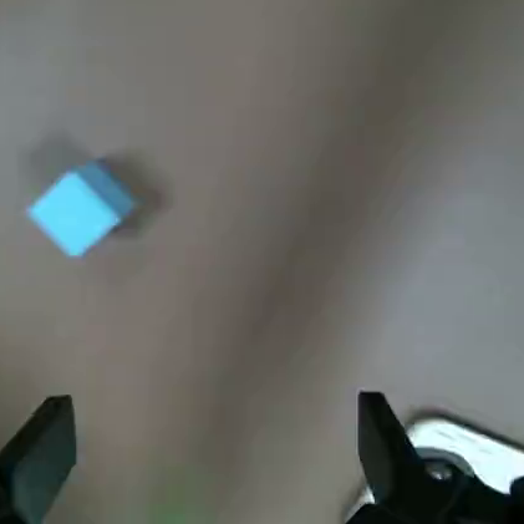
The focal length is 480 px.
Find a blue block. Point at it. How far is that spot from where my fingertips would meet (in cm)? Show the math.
Where the fingertips would meet: at (220, 396), depth ≈ 15.6 cm
Blue block: at (86, 203), depth ≈ 43.2 cm
Ahead = object depth - fingertip depth = 43.2 - 15.6 = 27.6 cm
Right of the fingertips ≈ -13.5 cm
Down from the fingertips ≈ -7.6 cm
Straight-line distance = sqrt(ahead^2 + right^2 + down^2) = sqrt(27.6^2 + (-13.5)^2 + (-7.6)^2) = 31.7 cm
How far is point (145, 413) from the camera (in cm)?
57.7
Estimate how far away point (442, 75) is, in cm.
43.4
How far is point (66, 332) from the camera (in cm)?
54.7
